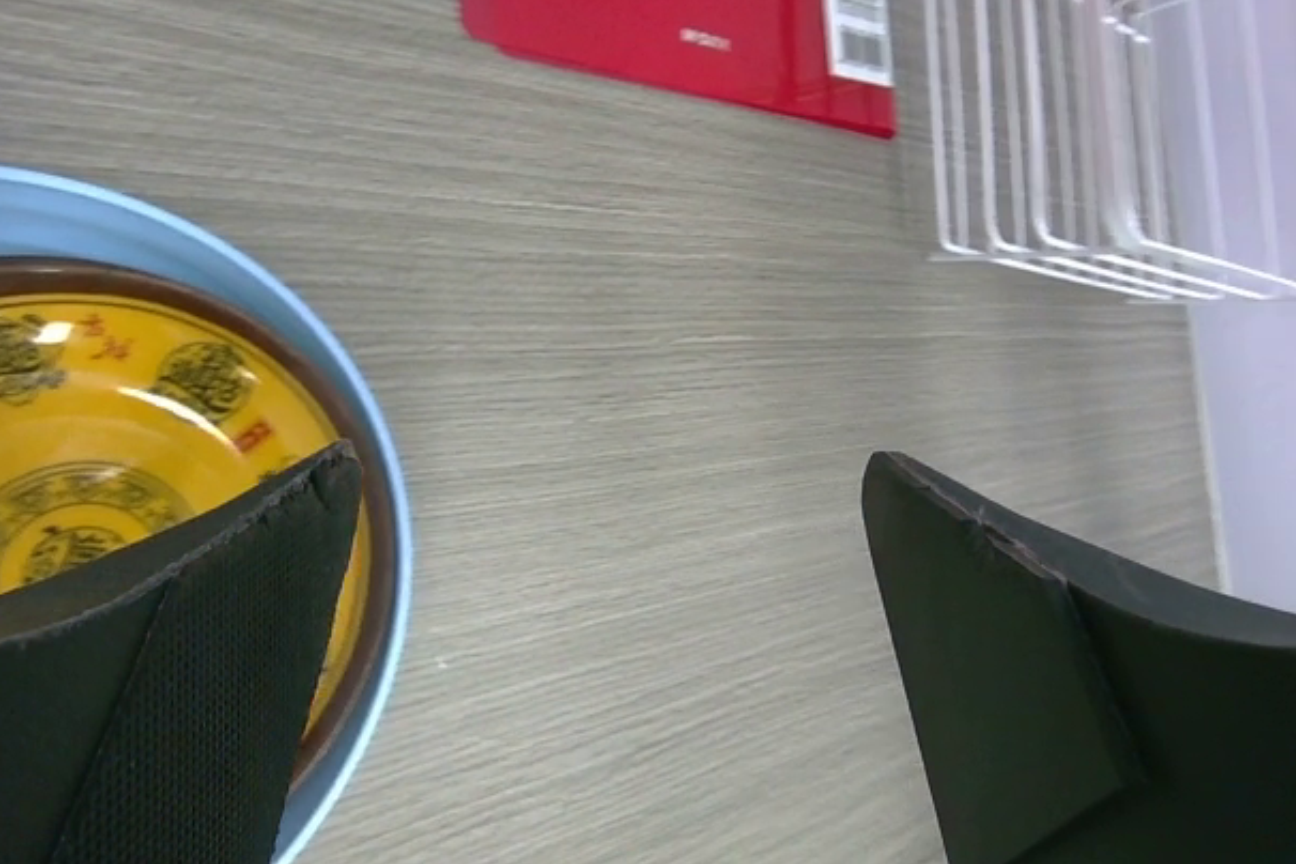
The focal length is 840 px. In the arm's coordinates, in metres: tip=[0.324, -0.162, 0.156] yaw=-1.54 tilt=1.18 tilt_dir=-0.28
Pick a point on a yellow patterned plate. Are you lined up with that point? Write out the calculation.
Yellow patterned plate: at (125, 403)
Spot straight below the gripper: (392, 488)
Error right in the picture ≈ -0.066 m
Error up in the picture ≈ 0.019 m
Picture right, in the arm's axes = (cos(yaw), sin(yaw)) = (cos(-1.54), sin(-1.54)) = (0.031, -1.000)
Picture up, in the arm's axes = (-sin(yaw), cos(yaw)) = (1.000, 0.031)
Move = error right × picture right + error up × picture up = -0.066 × (0.031, -1.000) + 0.019 × (1.000, 0.031) = (0.017, 0.067) m
Target = tip + move = (0.324, -0.162) + (0.017, 0.067) = (0.341, -0.095) m
Distance to move = √(0.017² + 0.067²) = 0.069 m
Lined up (within 0.02 m)? 0.069 ≥ 0.02, so no
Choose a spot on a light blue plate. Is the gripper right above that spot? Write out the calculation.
Light blue plate: at (5, 210)
Spot straight below the gripper: (392, 488)
Error right in the picture ≈ -0.096 m
Error up in the picture ≈ 0.061 m
Picture right, in the arm's axes = (cos(yaw), sin(yaw)) = (cos(-1.54), sin(-1.54)) = (0.031, -1.000)
Picture up, in the arm's axes = (-sin(yaw), cos(yaw)) = (1.000, 0.031)
Move = error right × picture right + error up × picture up = -0.096 × (0.031, -1.000) + 0.061 × (1.000, 0.031) = (0.058, 0.098) m
Target = tip + move = (0.324, -0.162) + (0.058, 0.098) = (0.382, -0.064) m
Distance to move = √(0.058² + 0.098²) = 0.114 m
Lined up (within 0.02 m)? 0.114 ≥ 0.02, so no
